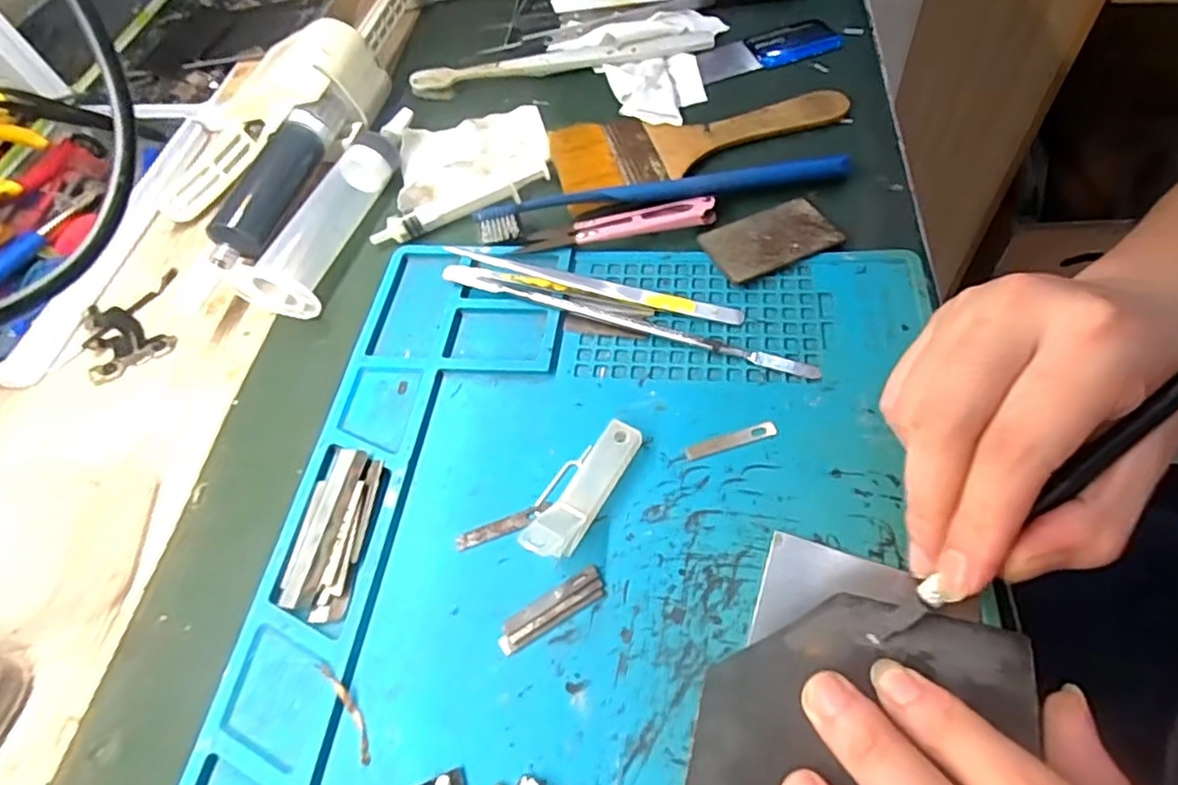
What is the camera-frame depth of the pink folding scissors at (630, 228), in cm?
31.3
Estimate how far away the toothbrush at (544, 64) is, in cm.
39.9
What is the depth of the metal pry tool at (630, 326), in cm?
28.3
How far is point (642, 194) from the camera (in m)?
0.311
